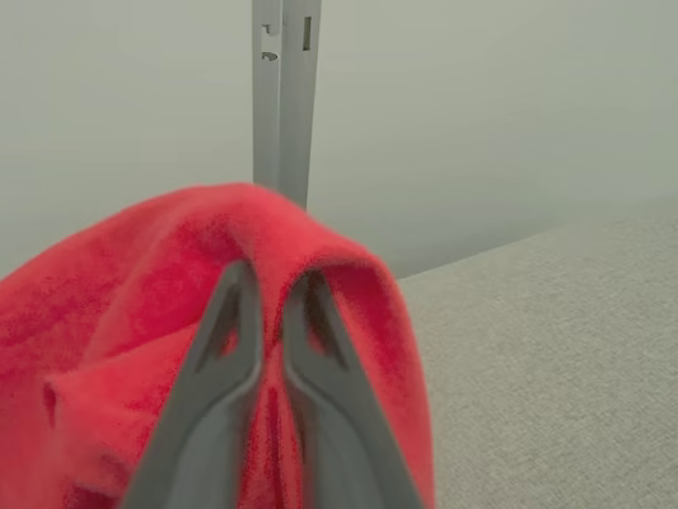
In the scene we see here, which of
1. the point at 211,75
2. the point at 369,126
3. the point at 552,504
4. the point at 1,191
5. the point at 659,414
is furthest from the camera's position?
the point at 369,126

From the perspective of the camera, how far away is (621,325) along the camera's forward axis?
19.47 inches

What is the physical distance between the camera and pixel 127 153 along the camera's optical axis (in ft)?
1.95

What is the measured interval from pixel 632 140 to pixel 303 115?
57.4 cm

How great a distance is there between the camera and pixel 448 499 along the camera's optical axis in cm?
35.9

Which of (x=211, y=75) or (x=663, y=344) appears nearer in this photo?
(x=663, y=344)

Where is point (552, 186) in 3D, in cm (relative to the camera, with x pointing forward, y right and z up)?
(98.3, 31.4, 10.3)

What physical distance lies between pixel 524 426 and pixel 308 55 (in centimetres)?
42.5

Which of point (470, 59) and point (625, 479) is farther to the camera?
point (470, 59)

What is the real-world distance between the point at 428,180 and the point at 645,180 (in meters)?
0.45

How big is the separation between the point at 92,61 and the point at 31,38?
0.06 m

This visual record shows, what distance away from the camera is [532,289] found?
20.82 inches

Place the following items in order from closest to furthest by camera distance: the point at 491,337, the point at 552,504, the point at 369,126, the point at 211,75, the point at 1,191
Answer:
the point at 552,504 → the point at 491,337 → the point at 1,191 → the point at 211,75 → the point at 369,126

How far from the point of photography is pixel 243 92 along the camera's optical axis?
24.79 inches

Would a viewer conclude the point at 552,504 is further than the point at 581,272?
No

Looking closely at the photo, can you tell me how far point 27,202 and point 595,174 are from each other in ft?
2.71

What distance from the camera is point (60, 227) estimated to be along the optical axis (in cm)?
59.9

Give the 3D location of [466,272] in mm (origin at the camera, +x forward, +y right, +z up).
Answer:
(548, 105, -15)

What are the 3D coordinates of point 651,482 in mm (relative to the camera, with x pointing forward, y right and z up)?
(383, 177, -130)

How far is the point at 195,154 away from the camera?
2.095 feet

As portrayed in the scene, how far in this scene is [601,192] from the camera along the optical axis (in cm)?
104.8

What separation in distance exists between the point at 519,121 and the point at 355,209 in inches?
9.86

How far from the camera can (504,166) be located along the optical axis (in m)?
0.90
